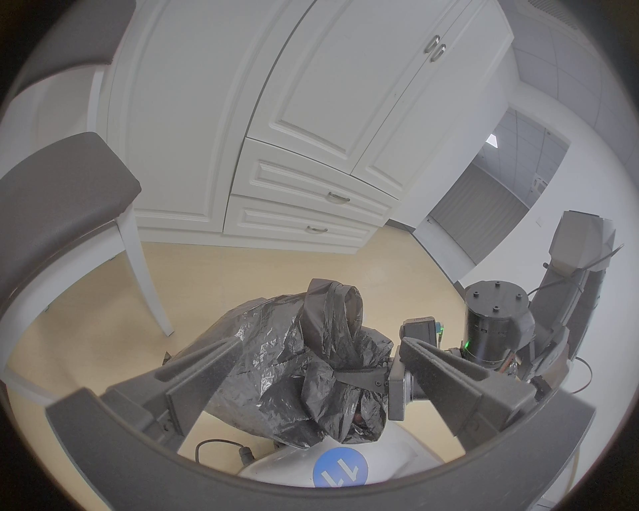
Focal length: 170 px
The z-distance from the camera to pixel (316, 225) is 77.5 cm.
The distance from the camera to pixel (281, 102) comes out to 35.7 cm.
Measured from the camera, pixel (459, 303) is 153.9 cm away.
The z-distance from the camera to pixel (362, 261) is 112.5 cm.
From the viewpoint of this photo, pixel (212, 167) is 42.0 cm away.
From the look of it, pixel (396, 242) is 174.0 cm from the camera.
